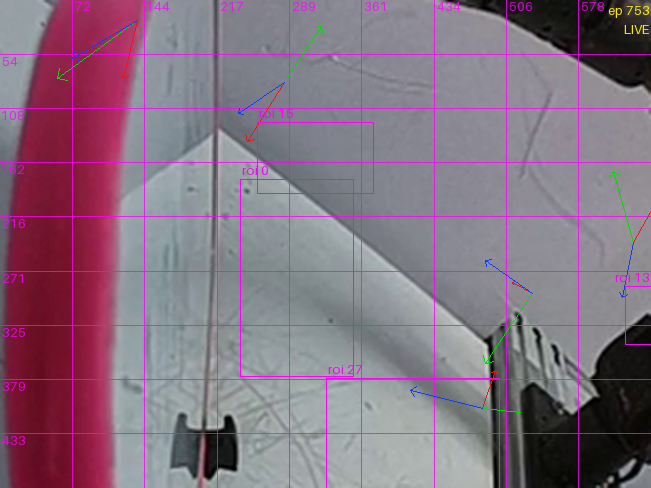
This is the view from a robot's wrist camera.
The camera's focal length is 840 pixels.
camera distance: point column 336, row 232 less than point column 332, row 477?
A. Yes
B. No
B. No

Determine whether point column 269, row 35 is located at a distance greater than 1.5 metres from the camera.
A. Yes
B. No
B. No

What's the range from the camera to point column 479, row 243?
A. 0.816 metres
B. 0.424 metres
A. 0.816 metres

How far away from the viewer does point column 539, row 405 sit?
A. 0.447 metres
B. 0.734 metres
B. 0.734 metres

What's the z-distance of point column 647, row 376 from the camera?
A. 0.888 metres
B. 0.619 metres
B. 0.619 metres

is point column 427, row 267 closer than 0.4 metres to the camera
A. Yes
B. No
B. No

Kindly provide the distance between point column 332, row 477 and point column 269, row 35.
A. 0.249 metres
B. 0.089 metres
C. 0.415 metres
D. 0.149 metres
C. 0.415 metres

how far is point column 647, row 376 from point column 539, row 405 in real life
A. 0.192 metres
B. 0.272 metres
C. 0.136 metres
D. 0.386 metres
C. 0.136 metres

